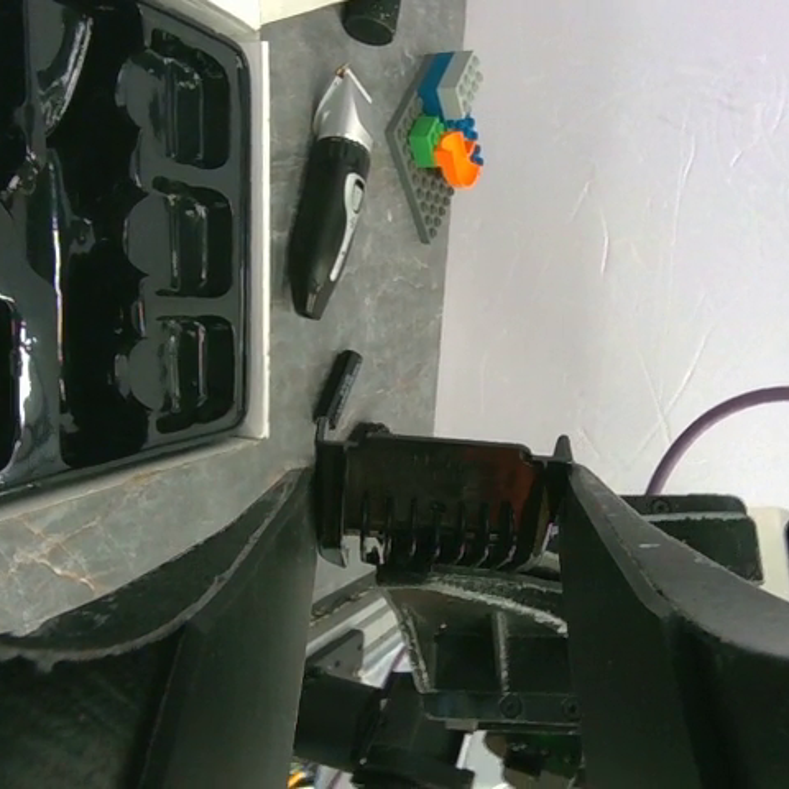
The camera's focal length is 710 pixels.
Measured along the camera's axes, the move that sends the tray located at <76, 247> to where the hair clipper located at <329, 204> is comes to 3 inches to the right, 3 inches up and 7 inches forward.
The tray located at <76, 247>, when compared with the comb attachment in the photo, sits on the left.
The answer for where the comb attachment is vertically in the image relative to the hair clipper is down.
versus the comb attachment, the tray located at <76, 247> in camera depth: farther
